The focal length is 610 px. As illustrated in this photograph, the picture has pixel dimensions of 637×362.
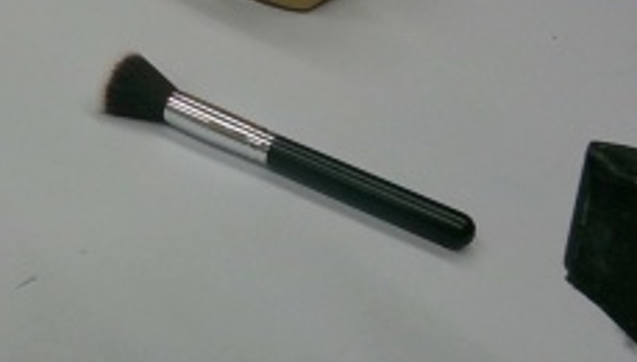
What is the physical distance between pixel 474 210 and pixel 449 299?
1.70 inches

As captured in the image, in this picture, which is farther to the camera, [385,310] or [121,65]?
[121,65]

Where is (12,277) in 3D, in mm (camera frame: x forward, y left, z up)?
(175, 93, -30)

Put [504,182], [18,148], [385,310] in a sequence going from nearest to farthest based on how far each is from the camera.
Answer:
[385,310] < [18,148] < [504,182]

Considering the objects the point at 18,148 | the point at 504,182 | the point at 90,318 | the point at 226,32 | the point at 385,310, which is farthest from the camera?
the point at 226,32

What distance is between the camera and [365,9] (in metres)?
0.331

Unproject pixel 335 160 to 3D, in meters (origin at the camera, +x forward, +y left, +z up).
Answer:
(0.220, -0.005, 0.008)

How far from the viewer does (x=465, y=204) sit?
232 millimetres

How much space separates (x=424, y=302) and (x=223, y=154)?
89 millimetres

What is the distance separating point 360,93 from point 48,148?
13.6 cm

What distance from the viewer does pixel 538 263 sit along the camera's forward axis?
0.218 metres

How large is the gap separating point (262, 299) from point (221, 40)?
15.1cm

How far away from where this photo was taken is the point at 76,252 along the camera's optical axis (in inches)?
7.31

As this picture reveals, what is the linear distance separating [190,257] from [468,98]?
15.3 cm

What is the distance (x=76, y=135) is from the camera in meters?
0.224

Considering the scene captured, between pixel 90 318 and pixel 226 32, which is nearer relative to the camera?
pixel 90 318

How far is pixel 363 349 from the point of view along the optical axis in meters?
0.181

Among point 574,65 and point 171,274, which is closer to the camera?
point 171,274

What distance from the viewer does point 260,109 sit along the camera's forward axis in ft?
0.834

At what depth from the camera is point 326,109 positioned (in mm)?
261

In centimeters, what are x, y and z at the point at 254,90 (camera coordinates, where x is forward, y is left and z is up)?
(26.4, 2.8, 4.0)

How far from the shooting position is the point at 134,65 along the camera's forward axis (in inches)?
9.12

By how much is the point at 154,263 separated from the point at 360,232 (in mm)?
70
